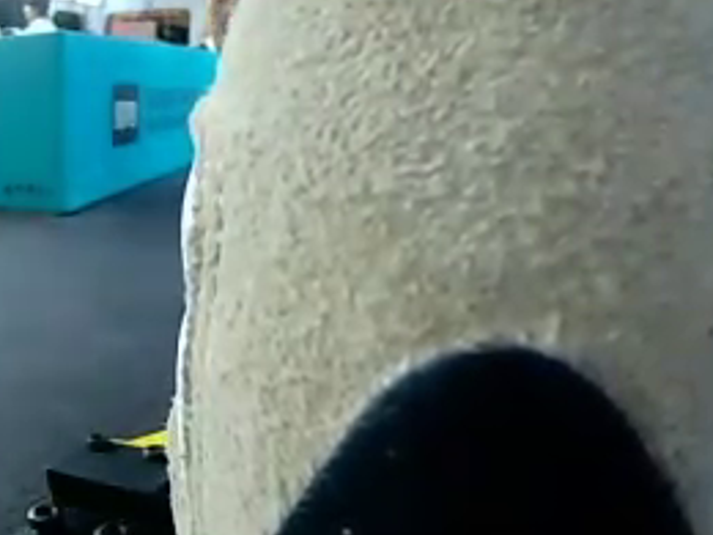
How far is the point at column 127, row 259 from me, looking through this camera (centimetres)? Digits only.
32.7
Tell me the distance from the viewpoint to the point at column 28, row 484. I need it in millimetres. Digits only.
134
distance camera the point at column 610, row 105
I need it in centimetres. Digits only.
4.4
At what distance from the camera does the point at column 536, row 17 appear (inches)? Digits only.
1.8
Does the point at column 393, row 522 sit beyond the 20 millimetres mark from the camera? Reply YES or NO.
YES
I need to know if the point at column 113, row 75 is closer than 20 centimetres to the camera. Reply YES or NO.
NO
